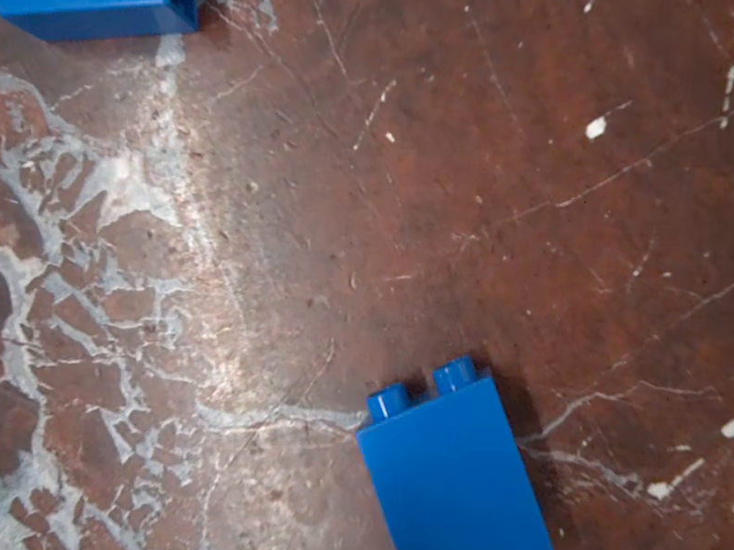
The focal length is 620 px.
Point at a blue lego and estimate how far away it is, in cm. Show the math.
Position in the image: (456, 482)
Endpoints: (381, 506), (521, 454)
Span in the image = sqrt((521 - 381)^2 + (506 - 454)^2) = 149 px
True span ≈ 3.2 cm
Distance = focal length * true span / span in the image = 620 * 3.2 / 149 = 13.3 cm
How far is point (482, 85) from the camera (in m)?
0.15
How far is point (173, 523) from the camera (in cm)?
15.0
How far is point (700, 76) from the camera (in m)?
0.15
